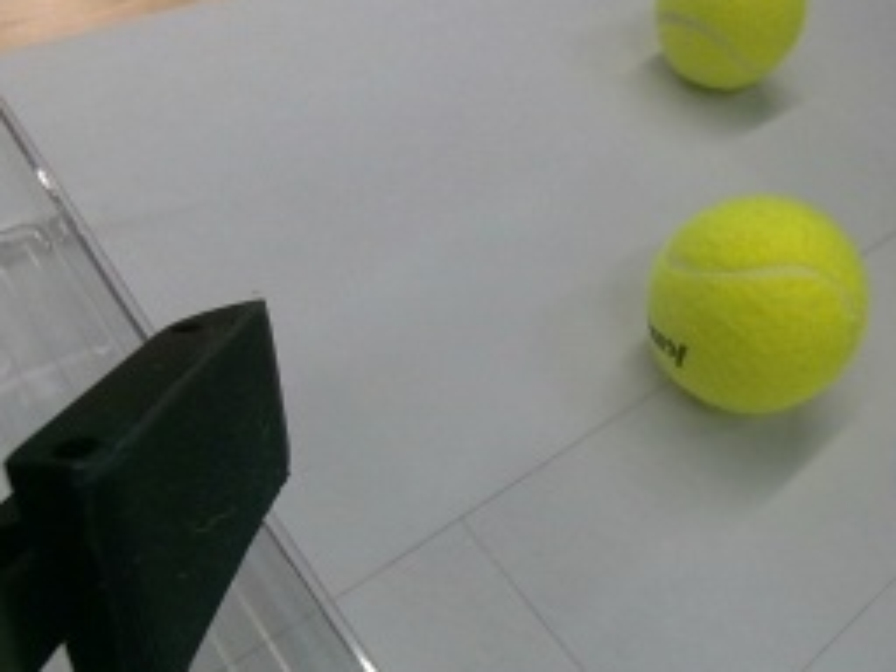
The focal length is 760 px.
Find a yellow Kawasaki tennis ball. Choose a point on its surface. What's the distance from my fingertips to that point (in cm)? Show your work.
Where the fingertips would meet: at (579, 376), depth ≈ 10.8 cm
Yellow Kawasaki tennis ball: at (761, 278), depth ≈ 20.8 cm
Forward = object depth - fingertip depth = 20.8 - 10.8 = 10.0 cm
Right of the fingertips ≈ 5.4 cm
Down from the fingertips ≈ -3.1 cm
Distance = √(forward² + right² + down²) = √(10.0² + 5.4² + (-3.1)²) = 11.8 cm
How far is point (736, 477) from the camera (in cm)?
23.9
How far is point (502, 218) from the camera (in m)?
0.295
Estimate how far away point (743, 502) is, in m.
0.234
